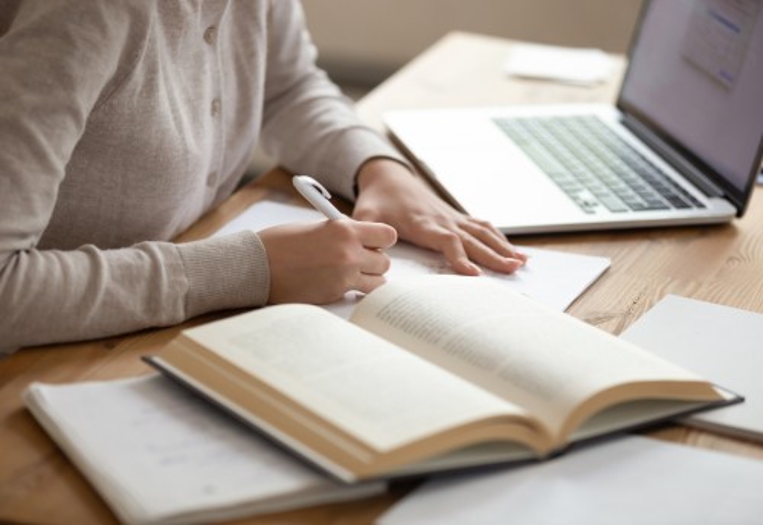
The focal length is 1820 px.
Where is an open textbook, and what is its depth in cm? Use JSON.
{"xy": [431, 380], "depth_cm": 100.9}
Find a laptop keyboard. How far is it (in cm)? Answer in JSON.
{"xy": [595, 165], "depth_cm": 142.7}
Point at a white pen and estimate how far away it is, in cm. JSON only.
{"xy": [316, 196], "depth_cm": 120.9}
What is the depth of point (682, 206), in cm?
136.3
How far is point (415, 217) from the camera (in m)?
1.291
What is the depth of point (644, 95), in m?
1.520
